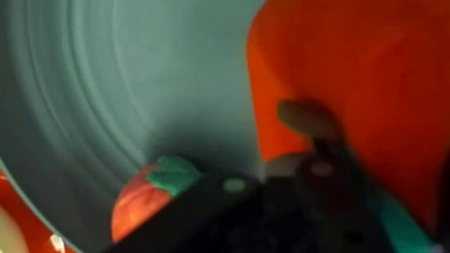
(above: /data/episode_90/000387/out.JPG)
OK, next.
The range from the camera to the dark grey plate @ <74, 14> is 25.6 centimetres.
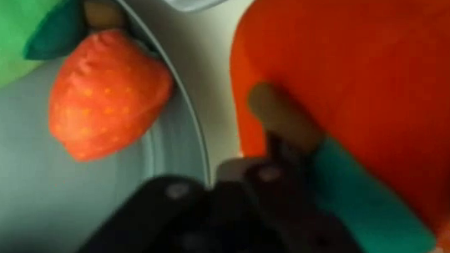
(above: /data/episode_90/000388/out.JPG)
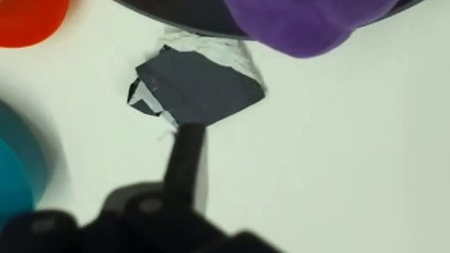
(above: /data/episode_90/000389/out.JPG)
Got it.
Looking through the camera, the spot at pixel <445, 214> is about 36.1 centimetres away.
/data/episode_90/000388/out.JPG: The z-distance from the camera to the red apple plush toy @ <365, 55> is 13.3 centimetres.
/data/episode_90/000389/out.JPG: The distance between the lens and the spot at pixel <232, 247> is 9.8 centimetres.
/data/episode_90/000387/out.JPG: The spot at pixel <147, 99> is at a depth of 27.3 centimetres.
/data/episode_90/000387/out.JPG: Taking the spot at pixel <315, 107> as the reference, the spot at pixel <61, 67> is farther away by 11.9 centimetres.
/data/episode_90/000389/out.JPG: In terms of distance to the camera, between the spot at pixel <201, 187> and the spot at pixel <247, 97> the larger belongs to the spot at pixel <247, 97>.
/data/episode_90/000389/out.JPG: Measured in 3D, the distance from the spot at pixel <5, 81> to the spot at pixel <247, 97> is 14.9 centimetres.
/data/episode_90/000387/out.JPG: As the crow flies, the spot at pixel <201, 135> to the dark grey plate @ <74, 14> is 7.7 centimetres.
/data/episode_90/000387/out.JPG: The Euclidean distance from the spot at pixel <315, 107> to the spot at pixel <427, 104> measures 2.6 centimetres.
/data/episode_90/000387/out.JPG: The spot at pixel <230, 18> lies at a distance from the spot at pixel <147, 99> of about 5.4 centimetres.
